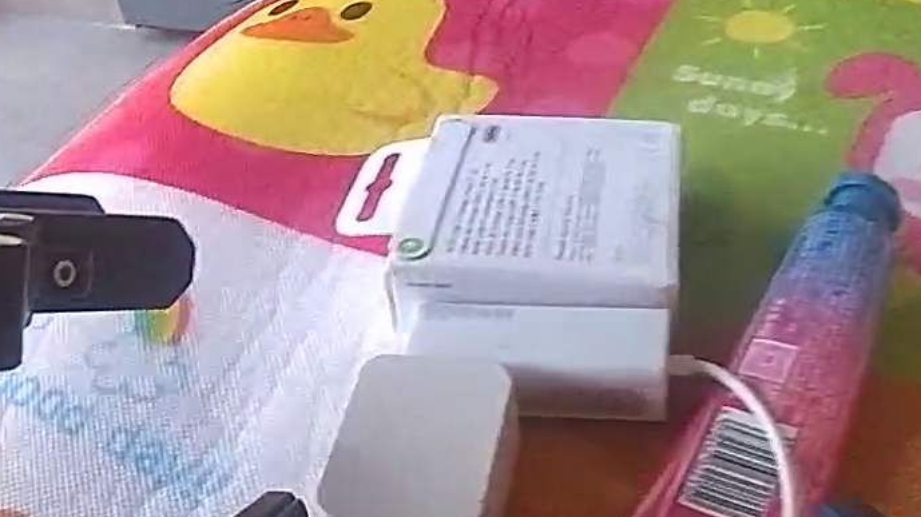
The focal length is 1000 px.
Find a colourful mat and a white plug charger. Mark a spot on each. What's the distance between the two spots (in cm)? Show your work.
Colourful mat: pixel (543, 39), depth ≈ 35.5 cm
White plug charger: pixel (423, 468), depth ≈ 19.2 cm
Gap in the image plane ≈ 12.5 cm
Depth gap = 35.5 - 19.2 = 16.3 cm
Straight-line distance = √(gap in the image plane² + depth gap²) = √(12.5² + 16.3²) = 20.5 cm
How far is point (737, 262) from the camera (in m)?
0.26
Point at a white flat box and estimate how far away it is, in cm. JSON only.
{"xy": [543, 226], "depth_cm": 23.9}
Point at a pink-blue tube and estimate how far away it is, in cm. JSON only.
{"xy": [783, 386], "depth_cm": 21.3}
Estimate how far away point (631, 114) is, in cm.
32.0
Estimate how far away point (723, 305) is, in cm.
25.1
